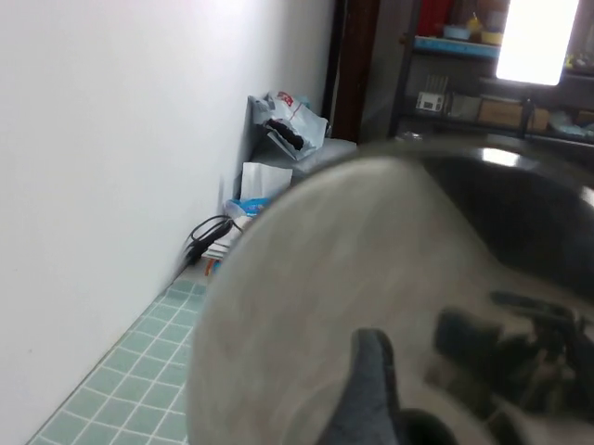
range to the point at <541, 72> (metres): 1.565
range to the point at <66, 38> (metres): 0.605
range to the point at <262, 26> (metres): 1.473
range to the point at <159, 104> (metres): 0.883
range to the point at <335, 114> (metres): 3.585
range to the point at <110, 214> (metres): 0.779
